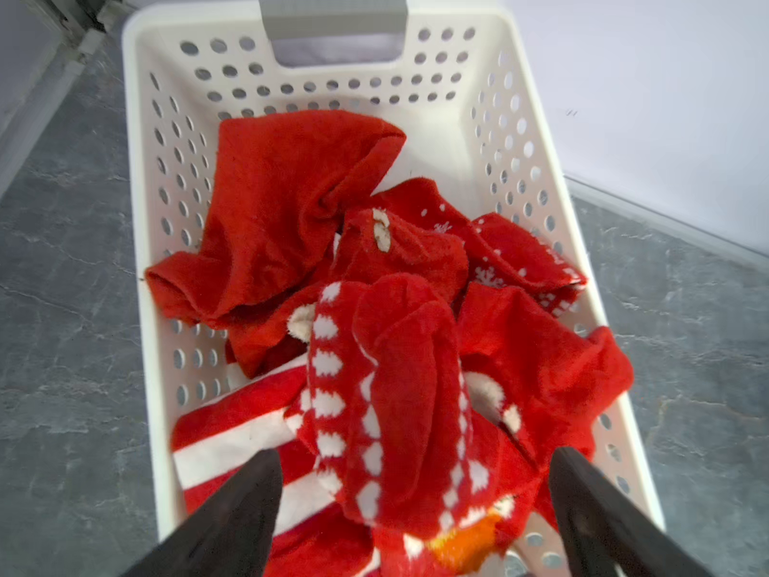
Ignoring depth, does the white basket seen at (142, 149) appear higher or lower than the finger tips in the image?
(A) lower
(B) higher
B

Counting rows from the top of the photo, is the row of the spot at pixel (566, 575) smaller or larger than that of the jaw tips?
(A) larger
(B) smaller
A

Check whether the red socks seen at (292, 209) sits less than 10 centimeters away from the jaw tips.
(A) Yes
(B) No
B

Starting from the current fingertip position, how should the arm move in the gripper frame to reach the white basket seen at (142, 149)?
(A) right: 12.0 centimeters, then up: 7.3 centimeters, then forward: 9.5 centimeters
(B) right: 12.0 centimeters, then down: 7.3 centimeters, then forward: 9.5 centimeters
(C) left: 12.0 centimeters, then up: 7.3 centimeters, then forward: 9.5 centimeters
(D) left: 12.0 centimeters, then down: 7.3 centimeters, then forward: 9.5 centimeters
C

